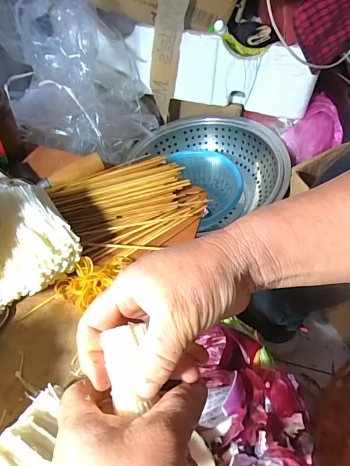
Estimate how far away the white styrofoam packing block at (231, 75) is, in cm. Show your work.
Endpoints: (125, 42), (317, 76)
True size: about 42.2 cm
Apparent size = sqrt((317 - 125)^2 + (76 - 42)^2) = 195 px
Focal length: about 340 px
Depth = focal length * true size / apparent size = 340 * 42.2 / 195 = 73.6 cm
